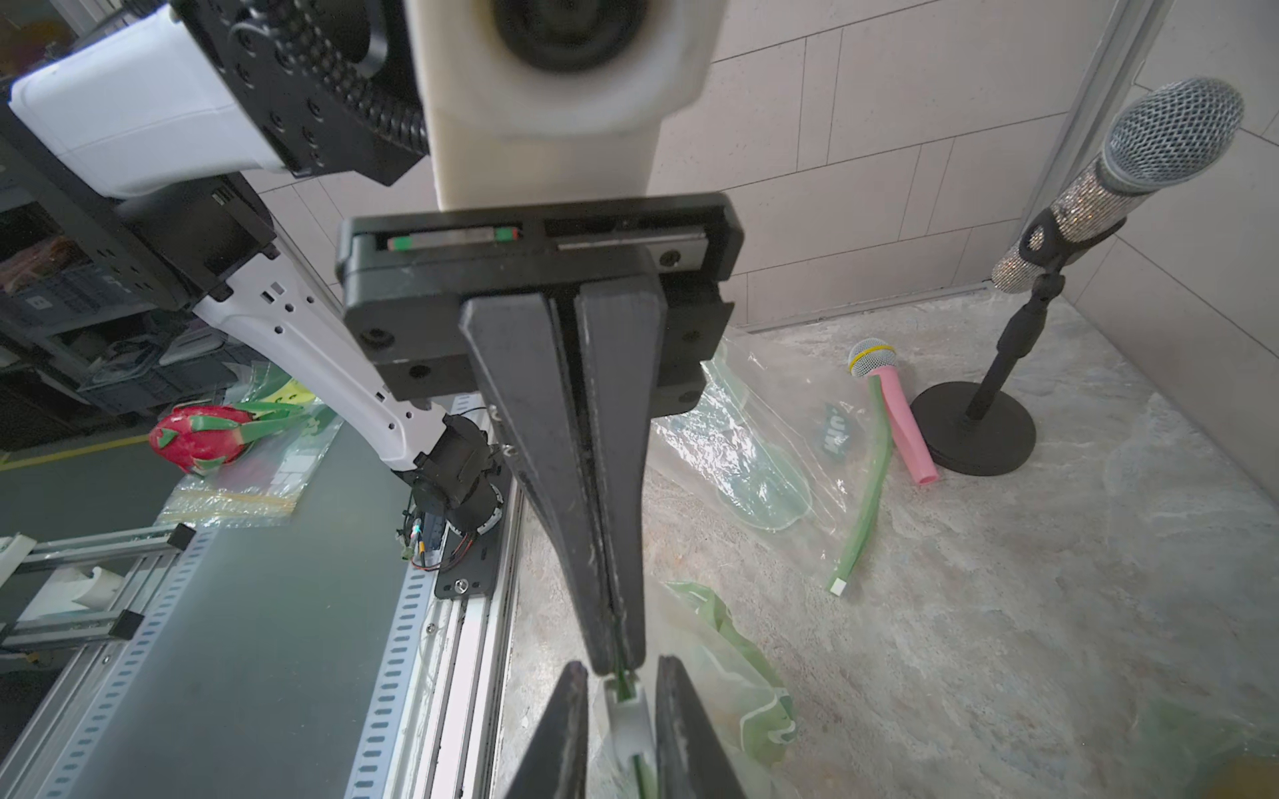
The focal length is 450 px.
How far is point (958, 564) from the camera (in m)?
0.423
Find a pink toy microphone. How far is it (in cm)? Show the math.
Position in the image: (872, 359)
Endpoints: (865, 339), (914, 481)
Size in pixels = sqrt((914 - 865)**2 + (481 - 339)**2) = 150 px
Physical size ~ 16.5 cm
Distance from the camera = focal length * physical size / size in pixels = 450 * 16.5 / 150 = 49.5 cm
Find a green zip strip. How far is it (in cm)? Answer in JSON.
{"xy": [881, 437], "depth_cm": 51.5}
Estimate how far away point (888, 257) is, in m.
0.668
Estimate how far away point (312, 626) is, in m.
0.536
